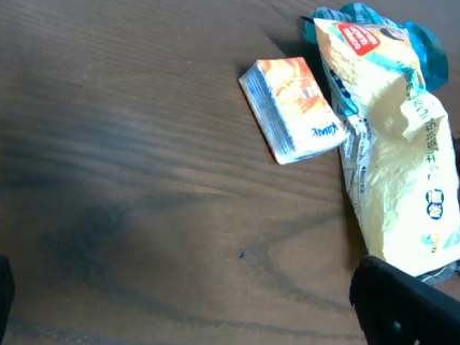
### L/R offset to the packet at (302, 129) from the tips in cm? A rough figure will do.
8 cm right

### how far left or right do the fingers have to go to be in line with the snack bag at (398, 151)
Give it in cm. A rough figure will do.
15 cm right

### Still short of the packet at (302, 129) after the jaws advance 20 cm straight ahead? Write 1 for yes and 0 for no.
0

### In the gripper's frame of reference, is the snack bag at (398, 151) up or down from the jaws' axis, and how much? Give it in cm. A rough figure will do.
3 cm down

